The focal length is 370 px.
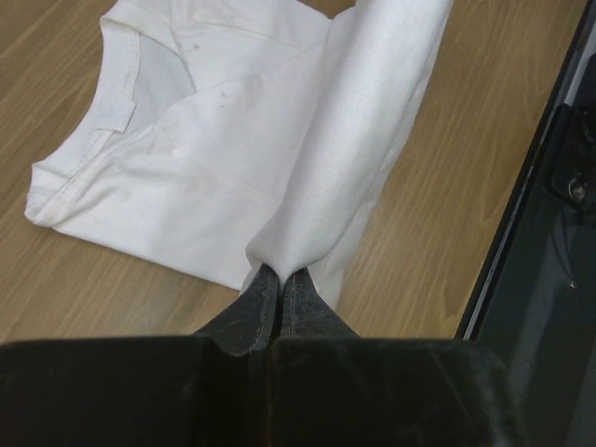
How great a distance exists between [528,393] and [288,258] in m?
0.346

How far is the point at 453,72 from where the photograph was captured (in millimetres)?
385

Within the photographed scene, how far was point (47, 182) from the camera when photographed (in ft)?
0.903

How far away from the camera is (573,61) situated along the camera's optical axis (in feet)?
1.402

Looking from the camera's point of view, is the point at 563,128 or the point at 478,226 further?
the point at 563,128

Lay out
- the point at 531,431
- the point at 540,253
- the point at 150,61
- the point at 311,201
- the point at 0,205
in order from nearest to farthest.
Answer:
1. the point at 311,201
2. the point at 0,205
3. the point at 150,61
4. the point at 531,431
5. the point at 540,253

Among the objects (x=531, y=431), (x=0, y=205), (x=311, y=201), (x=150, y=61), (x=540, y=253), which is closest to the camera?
(x=311, y=201)

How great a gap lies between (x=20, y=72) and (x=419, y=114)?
0.354m

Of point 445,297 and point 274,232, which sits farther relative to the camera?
point 445,297

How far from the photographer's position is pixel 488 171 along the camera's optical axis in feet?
1.233

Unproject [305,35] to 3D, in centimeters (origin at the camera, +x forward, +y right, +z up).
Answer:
(34.9, 0.5, 18.6)

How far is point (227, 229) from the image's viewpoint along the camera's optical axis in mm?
304

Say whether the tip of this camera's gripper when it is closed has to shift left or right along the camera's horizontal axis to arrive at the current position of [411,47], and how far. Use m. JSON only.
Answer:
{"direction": "right", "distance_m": 0.051}

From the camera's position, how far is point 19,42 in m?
0.293

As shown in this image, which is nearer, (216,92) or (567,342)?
(216,92)

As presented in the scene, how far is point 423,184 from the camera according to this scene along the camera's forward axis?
0.356 m

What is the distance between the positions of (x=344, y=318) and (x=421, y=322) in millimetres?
75

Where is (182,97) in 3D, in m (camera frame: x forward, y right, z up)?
(0.311, -0.101, 0.113)

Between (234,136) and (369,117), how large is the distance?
0.651ft

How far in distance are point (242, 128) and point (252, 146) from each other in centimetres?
1.8

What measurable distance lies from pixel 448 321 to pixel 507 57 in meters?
0.302

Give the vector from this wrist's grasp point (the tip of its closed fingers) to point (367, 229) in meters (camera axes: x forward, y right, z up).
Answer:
(0.186, 0.067, 0.015)

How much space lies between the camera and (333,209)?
0.434ft

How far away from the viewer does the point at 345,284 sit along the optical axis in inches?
12.72

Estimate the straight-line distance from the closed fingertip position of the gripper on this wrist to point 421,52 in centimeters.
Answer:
10.6

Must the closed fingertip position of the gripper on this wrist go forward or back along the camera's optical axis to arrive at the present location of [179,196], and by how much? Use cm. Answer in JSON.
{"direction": "forward", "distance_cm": 14.7}

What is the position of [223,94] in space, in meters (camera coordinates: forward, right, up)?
(0.321, -0.068, 0.119)
